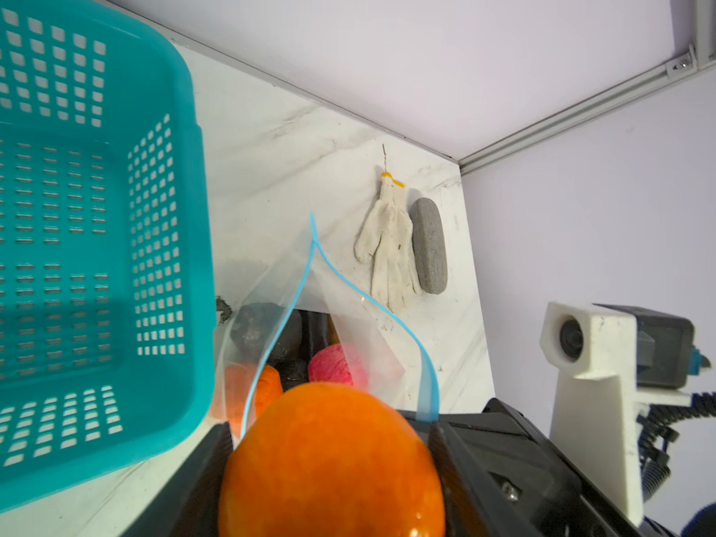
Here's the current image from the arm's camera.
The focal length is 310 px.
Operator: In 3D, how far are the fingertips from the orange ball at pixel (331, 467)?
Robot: 2.3 centimeters
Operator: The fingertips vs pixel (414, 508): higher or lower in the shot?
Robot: Higher
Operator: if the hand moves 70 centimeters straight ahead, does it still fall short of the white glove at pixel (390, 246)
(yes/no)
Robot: No
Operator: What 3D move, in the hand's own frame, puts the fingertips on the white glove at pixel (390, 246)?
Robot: Right: 10.0 centimeters, down: 10.4 centimeters and forward: 39.4 centimeters
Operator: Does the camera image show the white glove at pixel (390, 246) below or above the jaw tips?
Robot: Above
